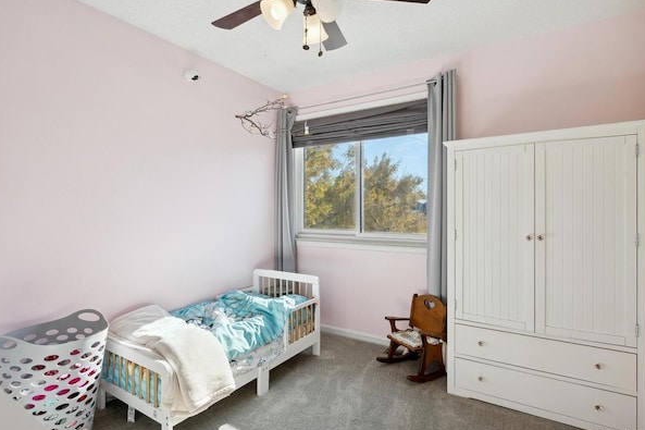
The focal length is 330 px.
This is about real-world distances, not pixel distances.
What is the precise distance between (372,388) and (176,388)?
4.44 feet

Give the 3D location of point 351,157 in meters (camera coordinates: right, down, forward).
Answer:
(0.31, -0.60, 3.41)

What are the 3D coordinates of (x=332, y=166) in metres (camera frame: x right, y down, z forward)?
(0.10, -0.53, 3.53)

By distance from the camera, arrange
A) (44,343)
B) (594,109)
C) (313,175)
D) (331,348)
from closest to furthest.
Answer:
1. (44,343)
2. (594,109)
3. (331,348)
4. (313,175)

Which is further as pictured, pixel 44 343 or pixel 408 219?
pixel 408 219

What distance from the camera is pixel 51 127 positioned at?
1914mm

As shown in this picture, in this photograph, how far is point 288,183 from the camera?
3496mm

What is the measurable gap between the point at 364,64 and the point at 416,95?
53 cm

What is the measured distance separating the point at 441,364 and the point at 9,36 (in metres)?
3.50

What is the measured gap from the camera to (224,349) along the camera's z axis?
202cm

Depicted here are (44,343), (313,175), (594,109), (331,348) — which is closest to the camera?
(44,343)

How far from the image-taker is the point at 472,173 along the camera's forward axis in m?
2.24

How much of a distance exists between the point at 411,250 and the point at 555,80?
168 centimetres

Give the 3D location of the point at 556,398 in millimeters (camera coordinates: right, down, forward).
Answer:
(1415, 1112, 2000)

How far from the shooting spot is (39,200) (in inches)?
73.7

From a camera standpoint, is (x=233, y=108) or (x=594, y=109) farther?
(x=233, y=108)

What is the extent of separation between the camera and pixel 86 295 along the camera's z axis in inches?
81.2

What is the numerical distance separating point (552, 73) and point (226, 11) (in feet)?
7.66

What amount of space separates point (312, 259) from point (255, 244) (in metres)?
0.64

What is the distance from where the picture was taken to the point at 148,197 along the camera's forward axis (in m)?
2.40

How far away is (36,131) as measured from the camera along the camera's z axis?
1856mm

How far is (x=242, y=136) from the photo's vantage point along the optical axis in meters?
3.18

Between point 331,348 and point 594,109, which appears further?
point 331,348
